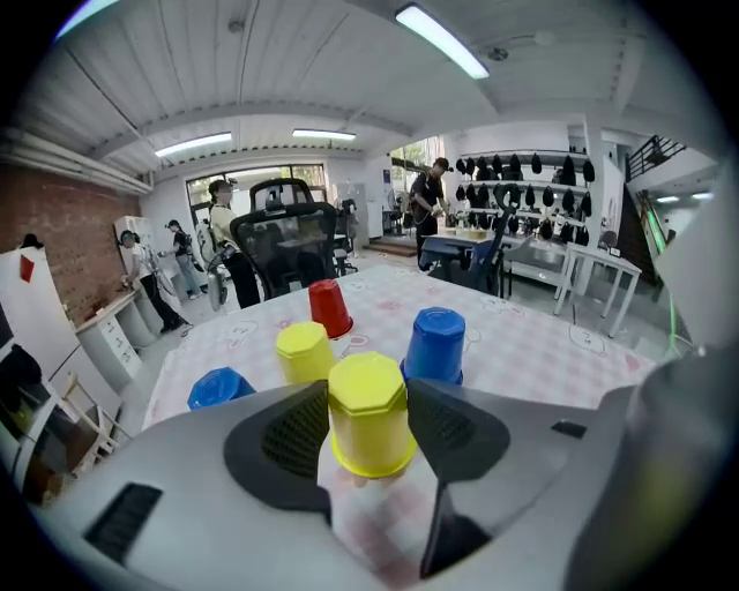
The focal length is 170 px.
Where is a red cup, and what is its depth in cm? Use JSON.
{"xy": [329, 308], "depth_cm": 25.5}
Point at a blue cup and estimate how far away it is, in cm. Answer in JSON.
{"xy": [438, 343], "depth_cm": 14.3}
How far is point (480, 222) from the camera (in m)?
2.38
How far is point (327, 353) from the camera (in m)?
0.15
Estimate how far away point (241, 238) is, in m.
0.70
